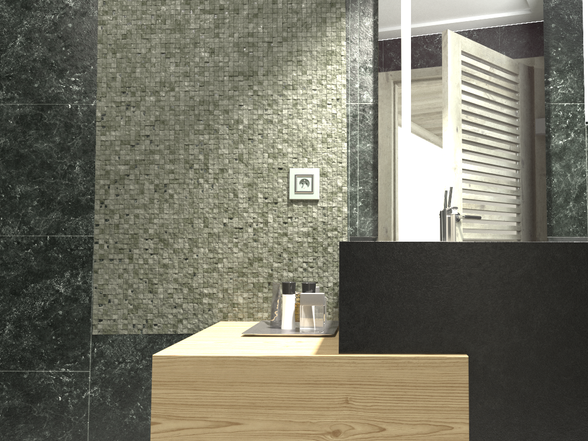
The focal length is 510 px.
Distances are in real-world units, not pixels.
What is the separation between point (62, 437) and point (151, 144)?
48.7 inches

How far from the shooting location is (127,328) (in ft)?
7.28

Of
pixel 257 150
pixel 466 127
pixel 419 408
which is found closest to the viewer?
pixel 419 408

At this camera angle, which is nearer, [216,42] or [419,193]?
[419,193]

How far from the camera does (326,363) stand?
1.45 meters

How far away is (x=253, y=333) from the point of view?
1.82m

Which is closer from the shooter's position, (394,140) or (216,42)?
(394,140)

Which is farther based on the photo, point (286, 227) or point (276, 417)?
point (286, 227)

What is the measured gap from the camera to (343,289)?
148cm

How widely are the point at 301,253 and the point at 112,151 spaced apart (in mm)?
894

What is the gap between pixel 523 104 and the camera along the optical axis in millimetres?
1969

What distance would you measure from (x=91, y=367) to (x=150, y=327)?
0.29m

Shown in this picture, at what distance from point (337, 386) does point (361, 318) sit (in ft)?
0.65

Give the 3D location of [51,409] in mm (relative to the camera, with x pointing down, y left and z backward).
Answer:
(764, 968, -2255)

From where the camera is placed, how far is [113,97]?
228 cm

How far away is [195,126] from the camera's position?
87.3 inches

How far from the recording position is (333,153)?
2.12m

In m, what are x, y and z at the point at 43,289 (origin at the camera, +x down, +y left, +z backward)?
(0.28, 1.01, -2.29)

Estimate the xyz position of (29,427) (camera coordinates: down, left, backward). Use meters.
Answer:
(0.84, 1.05, -2.26)

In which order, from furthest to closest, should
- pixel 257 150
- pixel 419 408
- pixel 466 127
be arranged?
1. pixel 257 150
2. pixel 466 127
3. pixel 419 408

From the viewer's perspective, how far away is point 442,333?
1.43 m

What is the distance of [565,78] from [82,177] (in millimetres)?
2049

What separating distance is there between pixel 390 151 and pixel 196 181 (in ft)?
2.66
